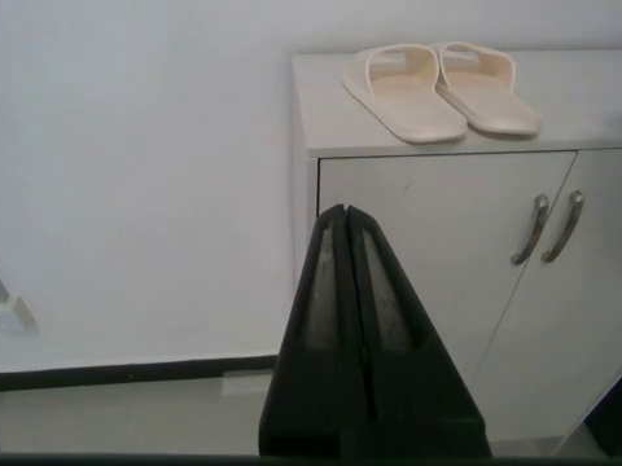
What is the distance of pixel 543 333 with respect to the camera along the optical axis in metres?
0.534

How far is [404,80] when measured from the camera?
402mm

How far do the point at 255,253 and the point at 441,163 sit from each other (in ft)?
1.423

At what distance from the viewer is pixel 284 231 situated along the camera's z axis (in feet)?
2.295

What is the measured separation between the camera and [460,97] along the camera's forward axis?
37.8 cm

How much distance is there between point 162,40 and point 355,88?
26.7 cm

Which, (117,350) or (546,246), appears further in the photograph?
(117,350)

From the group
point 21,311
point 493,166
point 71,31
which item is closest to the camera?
point 493,166

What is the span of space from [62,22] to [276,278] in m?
0.491

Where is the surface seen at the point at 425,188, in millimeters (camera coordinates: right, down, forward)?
(99, -39, 366)

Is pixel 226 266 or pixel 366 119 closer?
pixel 366 119

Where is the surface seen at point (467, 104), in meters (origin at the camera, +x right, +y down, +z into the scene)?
(0.137, -0.114, 0.369)

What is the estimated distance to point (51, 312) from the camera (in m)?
0.757

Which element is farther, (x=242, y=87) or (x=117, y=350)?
(x=117, y=350)

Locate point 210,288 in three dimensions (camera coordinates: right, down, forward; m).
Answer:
(-0.185, 0.100, 0.764)

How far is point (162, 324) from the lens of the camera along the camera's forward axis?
81.2cm

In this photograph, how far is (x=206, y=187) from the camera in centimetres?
63.8

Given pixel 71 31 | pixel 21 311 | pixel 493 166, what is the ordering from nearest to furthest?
pixel 493 166 → pixel 71 31 → pixel 21 311

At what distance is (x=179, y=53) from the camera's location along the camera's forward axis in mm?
521

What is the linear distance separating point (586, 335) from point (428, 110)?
40.5 cm

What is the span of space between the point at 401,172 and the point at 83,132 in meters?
0.448

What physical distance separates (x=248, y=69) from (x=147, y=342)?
1.905 ft

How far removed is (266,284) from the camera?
0.772m
